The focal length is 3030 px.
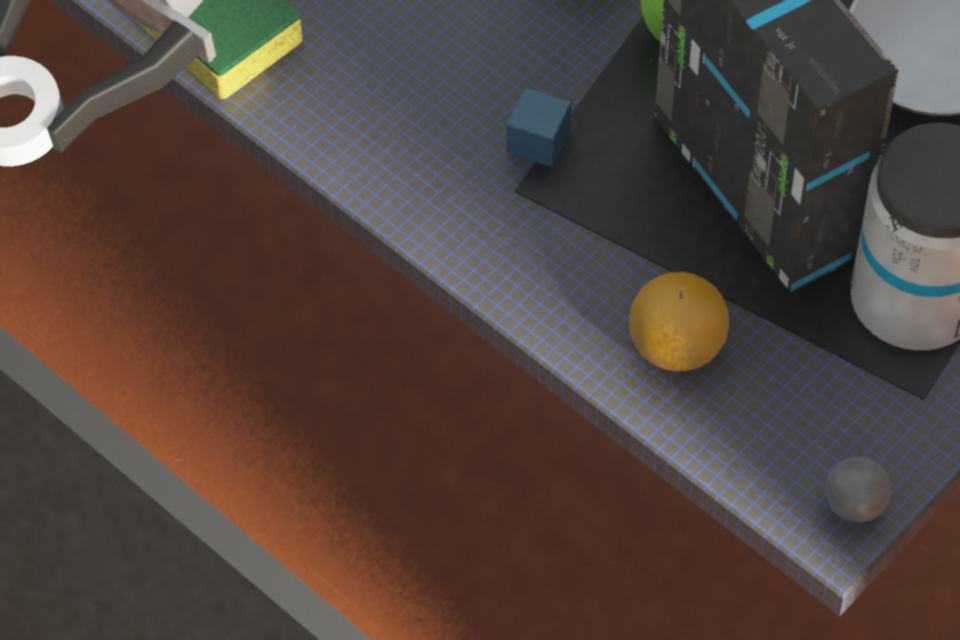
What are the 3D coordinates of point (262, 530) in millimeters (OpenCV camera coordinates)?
(-196, 190, 2734)

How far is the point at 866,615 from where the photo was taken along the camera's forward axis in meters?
2.686

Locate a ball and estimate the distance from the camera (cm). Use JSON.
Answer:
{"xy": [858, 489], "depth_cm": 186.4}

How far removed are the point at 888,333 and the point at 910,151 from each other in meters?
0.139

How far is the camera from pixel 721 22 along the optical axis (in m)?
1.876

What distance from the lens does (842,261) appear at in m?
1.987

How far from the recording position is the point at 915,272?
6.156 ft

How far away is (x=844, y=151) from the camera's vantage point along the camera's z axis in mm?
1866

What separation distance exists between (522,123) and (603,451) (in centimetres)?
80.6

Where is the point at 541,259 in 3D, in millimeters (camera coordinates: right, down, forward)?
(41, -40, 1999)

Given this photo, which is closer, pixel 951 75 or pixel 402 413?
pixel 951 75

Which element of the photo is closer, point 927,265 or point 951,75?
point 927,265

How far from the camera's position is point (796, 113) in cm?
183.8

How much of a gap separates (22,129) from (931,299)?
60.4 centimetres

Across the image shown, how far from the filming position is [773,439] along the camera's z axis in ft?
6.322

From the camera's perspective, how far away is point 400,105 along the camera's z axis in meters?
2.064

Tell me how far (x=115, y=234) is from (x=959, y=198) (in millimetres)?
1235

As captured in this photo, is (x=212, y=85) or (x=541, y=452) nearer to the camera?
(x=212, y=85)
